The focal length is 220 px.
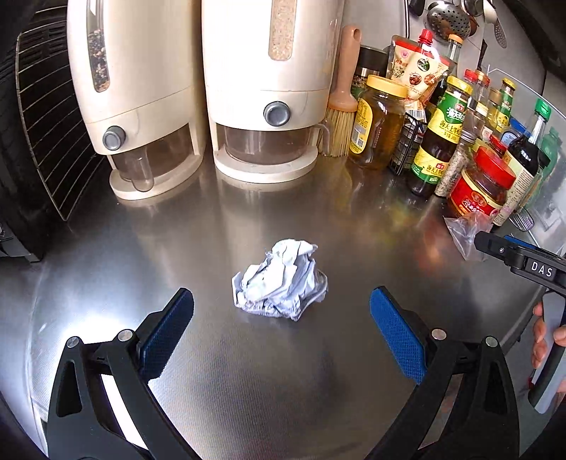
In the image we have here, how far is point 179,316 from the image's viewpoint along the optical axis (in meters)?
0.091

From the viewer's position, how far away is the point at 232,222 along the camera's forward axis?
8.72 inches

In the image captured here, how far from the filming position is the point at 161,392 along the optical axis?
4.19 inches

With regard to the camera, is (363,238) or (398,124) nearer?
(363,238)

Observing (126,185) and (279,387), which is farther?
(126,185)

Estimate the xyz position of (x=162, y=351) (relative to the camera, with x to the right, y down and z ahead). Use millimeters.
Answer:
(-49, 51, 68)

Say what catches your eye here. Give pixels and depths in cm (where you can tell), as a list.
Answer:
- bag [467, 230]: 20.4 cm
- steel counter [269, 219]: 22.8 cm
- black grille [46, 124]

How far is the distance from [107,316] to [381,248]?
0.278 metres

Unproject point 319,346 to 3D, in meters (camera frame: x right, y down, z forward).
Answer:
(0.028, 0.089, 0.145)

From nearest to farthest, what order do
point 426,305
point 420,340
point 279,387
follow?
point 420,340, point 279,387, point 426,305

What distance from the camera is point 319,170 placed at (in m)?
0.297

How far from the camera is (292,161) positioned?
10.98 inches

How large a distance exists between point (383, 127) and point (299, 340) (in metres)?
0.274

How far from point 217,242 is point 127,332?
143mm

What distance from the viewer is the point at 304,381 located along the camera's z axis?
0.126 meters

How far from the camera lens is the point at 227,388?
11.9 centimetres

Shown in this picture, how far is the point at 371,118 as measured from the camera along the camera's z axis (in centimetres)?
24.6

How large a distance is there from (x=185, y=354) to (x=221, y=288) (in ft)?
0.210
